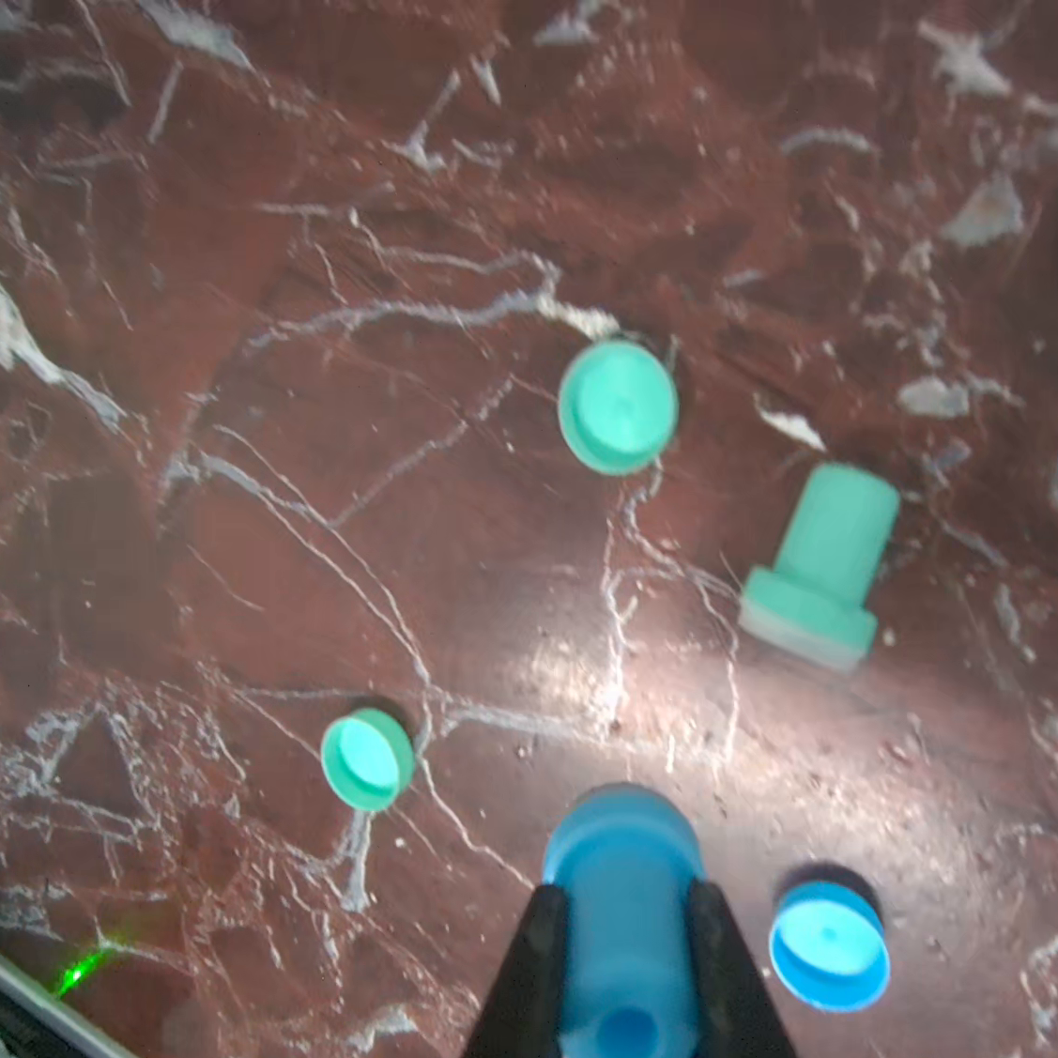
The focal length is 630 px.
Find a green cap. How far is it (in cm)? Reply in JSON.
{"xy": [621, 405], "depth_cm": 14.3}
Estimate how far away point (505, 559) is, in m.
0.164
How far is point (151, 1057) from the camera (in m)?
0.252
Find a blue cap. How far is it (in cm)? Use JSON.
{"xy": [827, 941], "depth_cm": 15.3}
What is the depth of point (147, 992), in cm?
24.5
